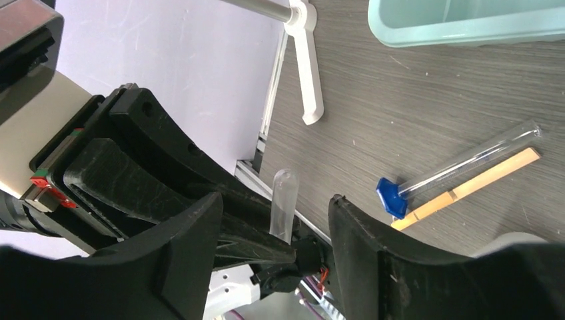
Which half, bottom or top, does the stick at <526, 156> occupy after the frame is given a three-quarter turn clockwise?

Top

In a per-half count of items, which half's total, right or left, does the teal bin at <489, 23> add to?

Right

